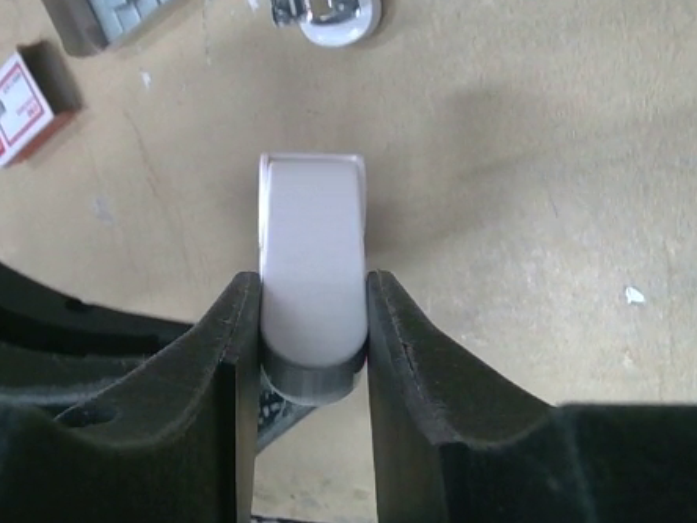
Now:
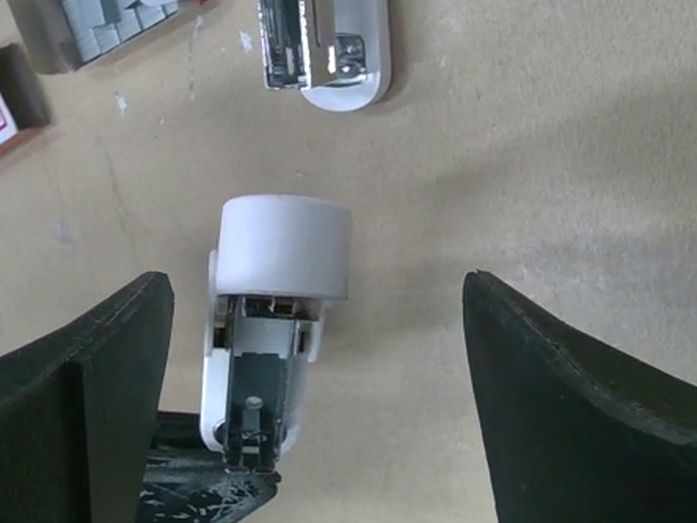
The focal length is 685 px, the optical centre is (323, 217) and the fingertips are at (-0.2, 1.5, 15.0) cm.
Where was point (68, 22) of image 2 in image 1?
[92, 10]
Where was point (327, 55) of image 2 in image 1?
out of view
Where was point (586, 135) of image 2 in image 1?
[553, 33]
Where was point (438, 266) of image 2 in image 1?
[443, 177]
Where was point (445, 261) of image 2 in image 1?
[447, 172]
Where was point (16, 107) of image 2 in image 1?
[50, 95]
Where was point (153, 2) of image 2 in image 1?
out of view
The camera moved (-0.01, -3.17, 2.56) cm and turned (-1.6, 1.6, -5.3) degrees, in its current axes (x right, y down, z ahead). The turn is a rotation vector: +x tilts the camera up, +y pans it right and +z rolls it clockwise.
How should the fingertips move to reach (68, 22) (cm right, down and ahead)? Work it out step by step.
In image 1: (92, 10)
Lens distortion: small
Without the rotation = (92, 10) rotated by (1.6, -1.6, 5.3) degrees = (90, -35)
Disparity in y = -35 − 22 = -57 px
Pixels from centre = -35 − 217 = -252 px
Depth = (focal length × move down − pixels from centre × move ahead) ÷ disparity = (685 × (-3.17) − (-252) × 2.56) ÷ (-57) = (-2171.45 − (-645.12)) ÷ (-57) = -1526.33 ÷ (-57) = 26.8 cm
Right of the camera = (x − centre x) × depth ÷ focal length = (68 − 323) × 26.8 ÷ 685 = -10.0 cm
Down from the camera = (y − centre y) × depth ÷ focal length = (22 − 217) × 26.8 ÷ 685 = -7.6 cm
From the fingertips = (right, down, depth) − fingertips = (-10.0, -7.6, 26.8) − (-0.2, 1.5, 15.0) = (-9.8, -9.1, 11.8) cm
Between the fingers? no
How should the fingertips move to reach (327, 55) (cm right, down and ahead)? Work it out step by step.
In image 1: out of view, so can't triangulate
Estimated depth ≈ 18.0 cm
Right of the camera = (x − centre x) × depth ÷ focal length = (327 − 323) × 18.0 ÷ 685 = 0.1 cm
Down from the camera = (y − centre y) × depth ÷ focal length = (55 − 217) × 18.0 ÷ 685 = -4.3 cm
From the fingertips = (right, down, depth) − fingertips = (0.1, -4.3, 18.0) − (-0.2, 1.5, 15.0) = (0.3, -5.8, 3.0) cm
Between the fingers? no
